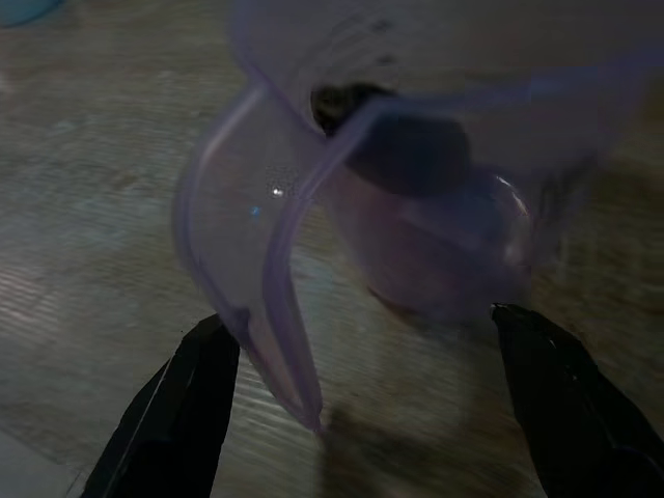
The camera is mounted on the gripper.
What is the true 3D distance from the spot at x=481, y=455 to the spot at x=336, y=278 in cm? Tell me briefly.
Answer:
Looks like 7.7 cm.
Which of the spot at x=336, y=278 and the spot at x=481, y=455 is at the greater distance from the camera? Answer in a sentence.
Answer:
It's the spot at x=336, y=278.
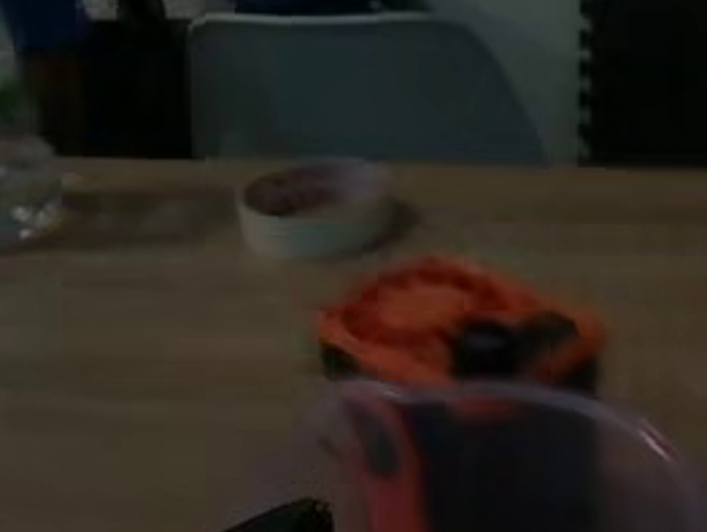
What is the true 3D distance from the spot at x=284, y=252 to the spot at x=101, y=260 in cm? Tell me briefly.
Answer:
Looks like 10.4 cm.
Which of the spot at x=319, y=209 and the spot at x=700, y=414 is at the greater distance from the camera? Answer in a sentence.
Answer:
It's the spot at x=319, y=209.
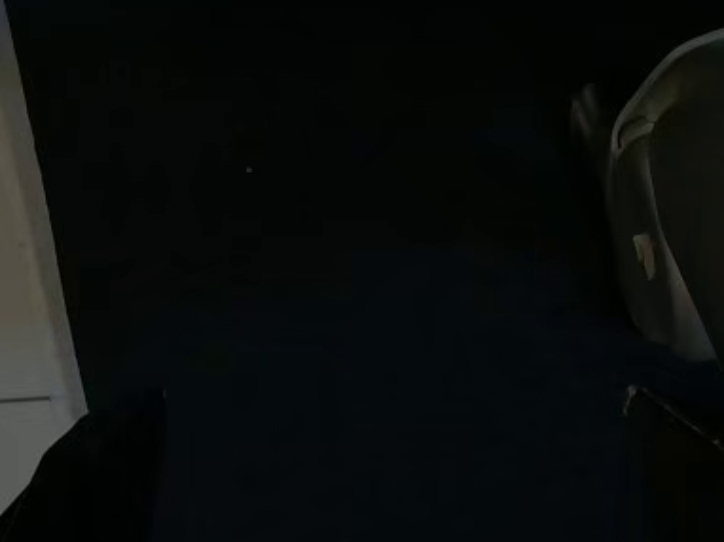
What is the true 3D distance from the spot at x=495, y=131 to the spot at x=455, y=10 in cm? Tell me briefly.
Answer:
Looks like 8.5 cm.
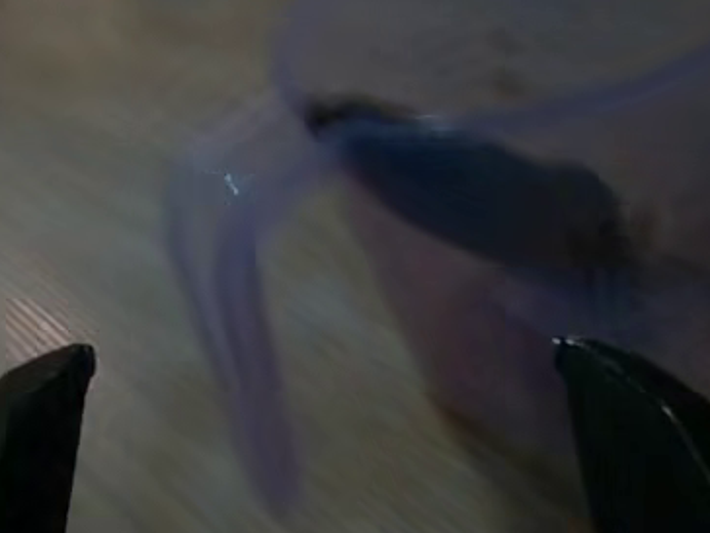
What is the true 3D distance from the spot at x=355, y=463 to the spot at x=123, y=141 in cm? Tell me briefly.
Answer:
Looks like 24.5 cm.
